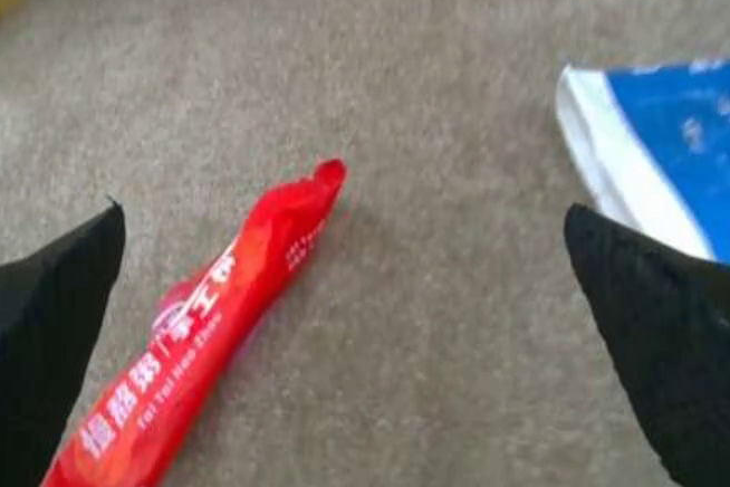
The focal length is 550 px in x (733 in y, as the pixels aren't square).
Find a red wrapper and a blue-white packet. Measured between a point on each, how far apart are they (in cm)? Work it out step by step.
Red wrapper: at (213, 330), depth ≈ 29.6 cm
Blue-white packet: at (727, 150), depth ≈ 26.2 cm
Difference in the image plane ≈ 26.5 cm
Depth difference = 29.6 − 26.2 = 3.4 cm
Straight-line distance = √(difference in the image plane² + depth difference²) = √(26.5² + 3.4²) = 26.7 cm
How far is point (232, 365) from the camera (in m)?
0.30
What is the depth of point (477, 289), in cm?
28.9
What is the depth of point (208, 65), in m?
0.52
